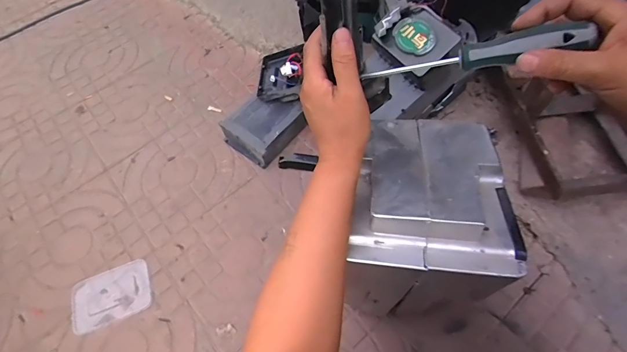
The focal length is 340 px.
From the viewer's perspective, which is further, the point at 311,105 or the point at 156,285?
the point at 156,285

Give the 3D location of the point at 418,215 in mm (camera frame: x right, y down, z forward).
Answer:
(103, 38, 337)

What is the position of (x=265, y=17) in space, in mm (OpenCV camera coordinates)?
(-157, -523, 1129)

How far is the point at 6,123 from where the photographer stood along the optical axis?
1058 millimetres

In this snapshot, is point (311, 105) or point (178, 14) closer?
point (311, 105)

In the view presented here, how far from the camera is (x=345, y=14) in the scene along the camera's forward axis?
0.311 metres

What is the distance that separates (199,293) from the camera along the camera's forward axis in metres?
0.751

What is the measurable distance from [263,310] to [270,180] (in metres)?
0.586

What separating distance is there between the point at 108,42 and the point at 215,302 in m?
1.008

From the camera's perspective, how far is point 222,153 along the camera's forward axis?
3.028ft

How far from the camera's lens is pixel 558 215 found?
754mm

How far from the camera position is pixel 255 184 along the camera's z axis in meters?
0.873

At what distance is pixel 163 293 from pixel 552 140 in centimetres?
95.0

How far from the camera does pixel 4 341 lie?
2.397 feet

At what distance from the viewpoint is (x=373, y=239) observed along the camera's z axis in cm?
35.7

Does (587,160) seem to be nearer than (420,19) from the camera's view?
No

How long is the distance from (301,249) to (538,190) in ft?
2.179

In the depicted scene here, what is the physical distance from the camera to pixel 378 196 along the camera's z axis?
359 mm

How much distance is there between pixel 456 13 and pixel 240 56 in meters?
0.660

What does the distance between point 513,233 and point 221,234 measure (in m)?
0.632

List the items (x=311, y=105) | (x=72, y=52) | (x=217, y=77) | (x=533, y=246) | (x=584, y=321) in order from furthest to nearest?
(x=72, y=52) > (x=217, y=77) > (x=533, y=246) > (x=584, y=321) > (x=311, y=105)

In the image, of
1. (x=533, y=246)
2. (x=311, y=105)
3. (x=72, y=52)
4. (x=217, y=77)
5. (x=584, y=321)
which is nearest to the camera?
(x=311, y=105)

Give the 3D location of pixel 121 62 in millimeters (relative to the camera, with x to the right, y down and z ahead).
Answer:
(-644, -382, 1151)
